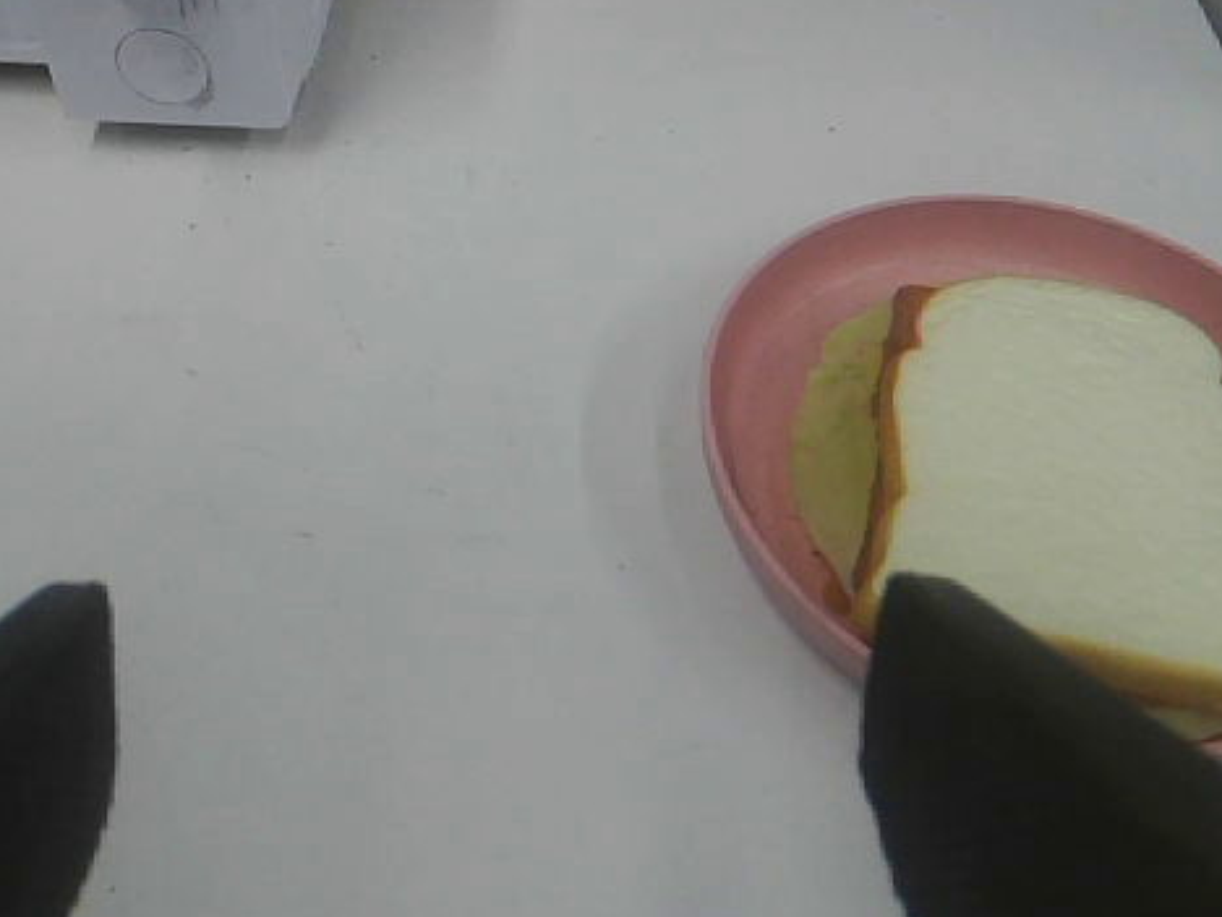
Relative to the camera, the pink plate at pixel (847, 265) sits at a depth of 470 mm.
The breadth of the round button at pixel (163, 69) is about 35 mm.
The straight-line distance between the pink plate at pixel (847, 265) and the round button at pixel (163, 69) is 269 mm.
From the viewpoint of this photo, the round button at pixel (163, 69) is 506 mm away.
